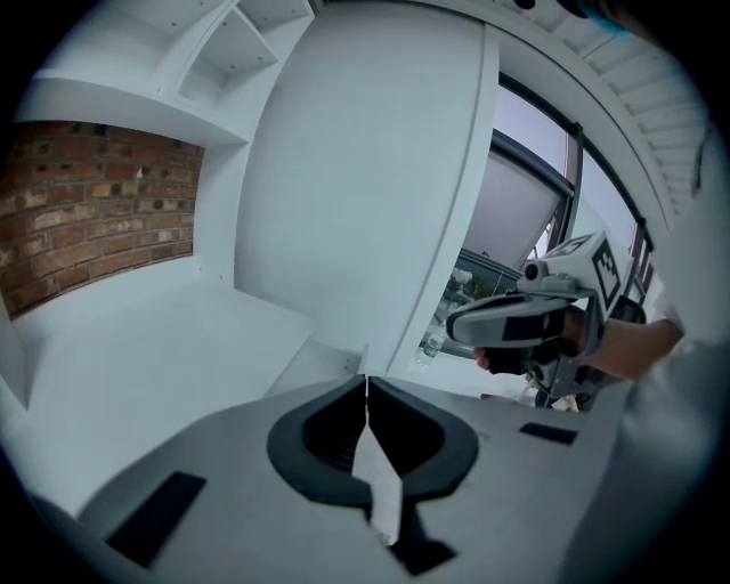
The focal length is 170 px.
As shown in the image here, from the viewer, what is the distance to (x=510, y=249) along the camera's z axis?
1.060 metres

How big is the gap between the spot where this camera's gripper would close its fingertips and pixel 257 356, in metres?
0.344

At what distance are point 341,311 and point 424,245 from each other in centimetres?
52.6

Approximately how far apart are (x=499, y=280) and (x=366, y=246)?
0.926 metres

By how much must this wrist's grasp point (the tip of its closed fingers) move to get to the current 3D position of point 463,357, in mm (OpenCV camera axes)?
(763, 460, 1080)

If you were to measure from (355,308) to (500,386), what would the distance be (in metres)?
1.179

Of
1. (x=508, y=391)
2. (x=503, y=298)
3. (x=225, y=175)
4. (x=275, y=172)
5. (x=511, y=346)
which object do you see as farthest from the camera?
(x=508, y=391)

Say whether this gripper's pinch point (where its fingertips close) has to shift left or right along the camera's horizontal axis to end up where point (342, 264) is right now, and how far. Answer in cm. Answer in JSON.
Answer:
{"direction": "left", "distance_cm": 11.3}

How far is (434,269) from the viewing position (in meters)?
0.763

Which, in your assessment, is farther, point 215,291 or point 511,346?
point 215,291

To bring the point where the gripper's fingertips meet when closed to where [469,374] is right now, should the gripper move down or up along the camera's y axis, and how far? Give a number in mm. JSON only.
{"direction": "down", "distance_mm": 523}

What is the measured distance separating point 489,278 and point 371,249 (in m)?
0.835

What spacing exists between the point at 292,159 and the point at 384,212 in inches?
20.60

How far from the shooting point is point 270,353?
14.01 inches

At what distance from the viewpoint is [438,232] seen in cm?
71.9

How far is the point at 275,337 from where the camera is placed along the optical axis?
409mm

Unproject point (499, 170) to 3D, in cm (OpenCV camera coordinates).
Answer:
(92.9, -84.3, 86.4)

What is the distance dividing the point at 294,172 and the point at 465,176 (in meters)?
0.787

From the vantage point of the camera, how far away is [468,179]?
62.0cm

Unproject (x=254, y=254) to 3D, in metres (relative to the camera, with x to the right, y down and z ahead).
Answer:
(-0.602, -0.204, 0.842)

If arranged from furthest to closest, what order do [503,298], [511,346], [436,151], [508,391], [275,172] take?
1. [508,391]
2. [275,172]
3. [436,151]
4. [503,298]
5. [511,346]

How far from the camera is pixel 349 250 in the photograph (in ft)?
2.583

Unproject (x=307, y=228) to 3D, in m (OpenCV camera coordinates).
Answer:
(-0.274, -0.303, 0.772)

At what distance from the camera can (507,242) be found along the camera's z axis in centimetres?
104.5

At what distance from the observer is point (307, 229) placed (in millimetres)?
774

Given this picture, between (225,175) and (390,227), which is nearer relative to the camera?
(225,175)
